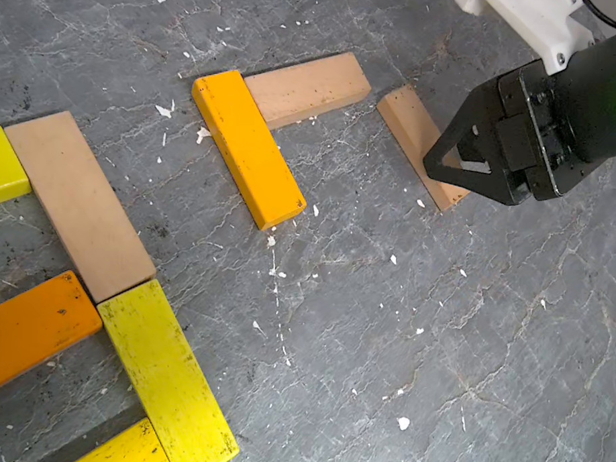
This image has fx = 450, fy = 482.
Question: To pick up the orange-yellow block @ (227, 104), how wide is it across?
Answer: approximately 31 mm

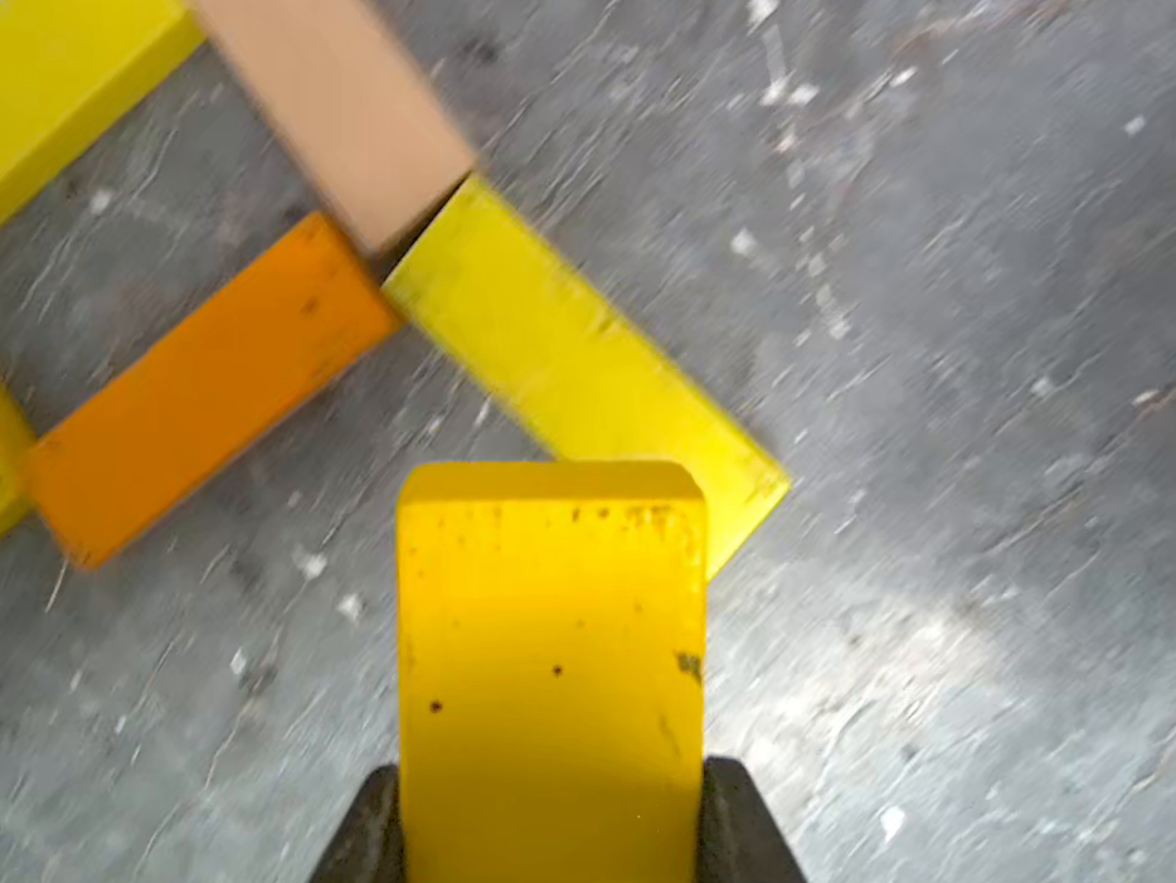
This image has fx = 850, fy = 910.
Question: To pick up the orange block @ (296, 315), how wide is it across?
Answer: approximately 28 mm

